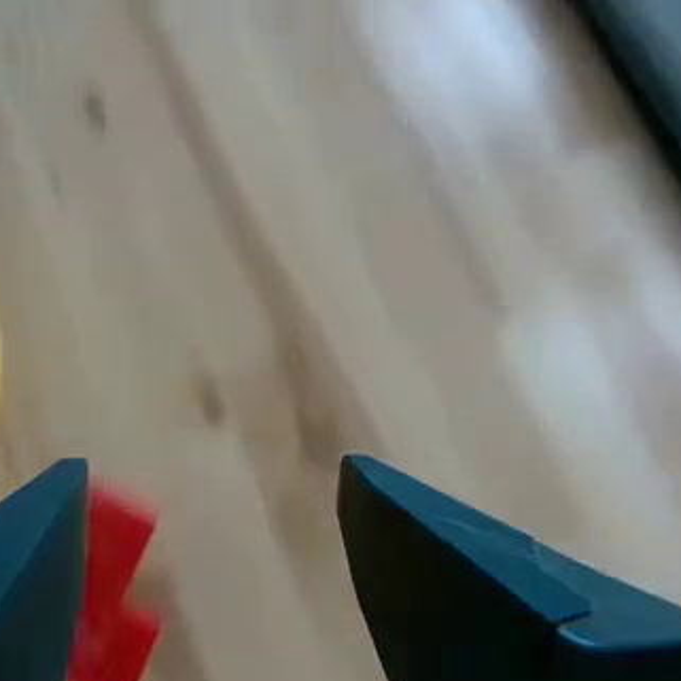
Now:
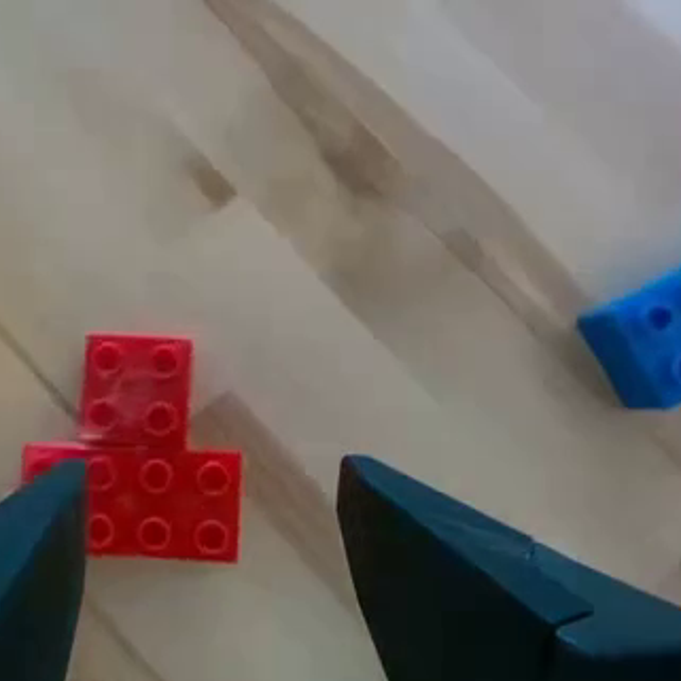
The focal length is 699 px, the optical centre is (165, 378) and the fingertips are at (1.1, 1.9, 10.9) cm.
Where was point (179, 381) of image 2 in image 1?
[135, 545]
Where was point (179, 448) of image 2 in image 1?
[118, 601]
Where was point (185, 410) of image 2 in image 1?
[132, 571]
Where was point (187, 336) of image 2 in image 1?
[154, 510]
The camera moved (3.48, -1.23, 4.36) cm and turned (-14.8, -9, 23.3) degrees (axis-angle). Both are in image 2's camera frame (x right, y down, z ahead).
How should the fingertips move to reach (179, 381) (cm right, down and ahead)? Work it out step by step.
Match in image 1: (135, 545)
Lens distortion: small
Corrected for the turn = (135, 545) rotated by (14.8, 9, -23.3) degrees = (274, 343)
Shift in x = 274 - 179 = 95 px
Pixels from centre = 274 - 165 = 109 px
Depth = (focal length · move right - pixels from centre · move ahead) / shift = (699 · 3.48 - 109 · 4.36) / 95 = (2432.52 - 475.24) / 95 = 1957.28 / 95 = 20.6 cm
Right of the camera = (x - centre x) · depth / focal length = (179 - 165) · 20.6 / 699 = 0.4 cm
Down from the camera = (y - centre y) · depth / focal length = (381 - 378) · 20.6 / 699 = 0.1 cm
Offset = (right, down, depth) - fingertips = (0.4, 0.1, 20.6) - (1.1, 1.9, 10.9) = (-0.7, -1.8, 9.7) cm
Between the fingers? no
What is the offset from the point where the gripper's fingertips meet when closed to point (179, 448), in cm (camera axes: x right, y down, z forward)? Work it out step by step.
Match in image 1: (118, 601)
Lens distortion: small
Corrected for the turn = (118, 601) rotated by (14.8, 9, -23.3) degrees = (279, 398)
Shift in x = 279 - 179 = 100 px
Pixels from centre = 279 - 165 = 114 px
Depth = (focal length · move right - pixels from centre · move ahead) / shift = (699 · 3.48 - 114 · 4.36) / 100 = (2432.52 - 497.04) / 100 = 1935.48 / 100 = 19.4 cm
Right of the camera = (x - centre x) · depth / focal length = (179 - 165) · 19.4 / 699 = 0.4 cm
Down from the camera = (y - centre y) · depth / focal length = (448 - 378) · 19.4 / 699 = 1.9 cm
Offset = (right, down, depth) - fingertips = (0.4, 1.9, 19.4) - (1.1, 1.9, 10.9) = (-0.7, 0.0, 8.5) cm
Between the fingers? no
